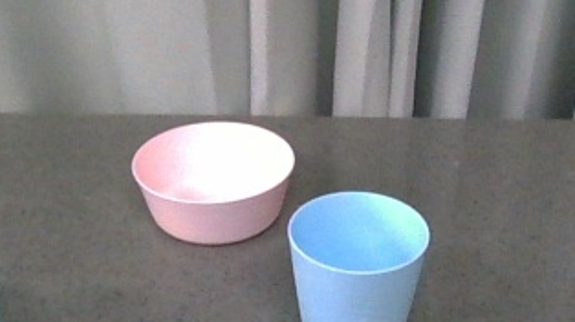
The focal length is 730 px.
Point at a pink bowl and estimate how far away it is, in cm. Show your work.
Pixel: (211, 180)
Edges: (138, 183), (286, 183)
Span in pixels = 286 - 138 = 148 px
Physical span ≈ 11.1 cm
Depth = focal length * physical span / span in pixels = 730 * 11.1 / 148 = 54.8 cm
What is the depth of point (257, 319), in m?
0.461
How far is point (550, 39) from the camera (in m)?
0.676
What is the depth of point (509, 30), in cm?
67.1
